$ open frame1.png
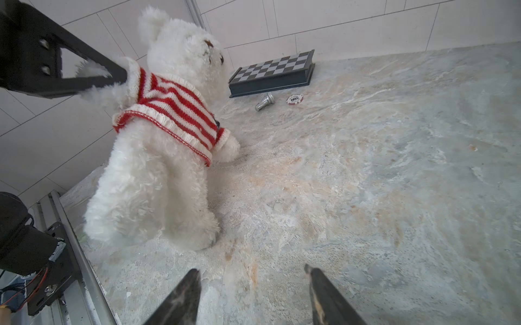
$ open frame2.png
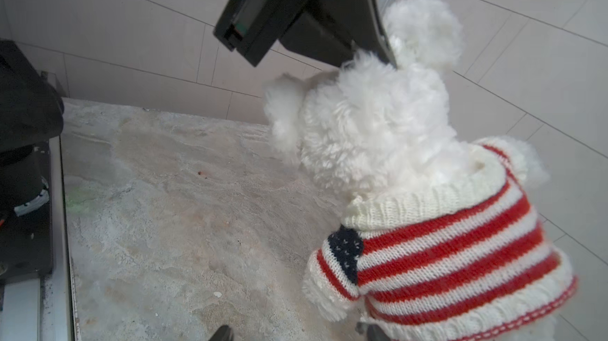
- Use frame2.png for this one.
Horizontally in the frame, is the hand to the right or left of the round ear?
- Left
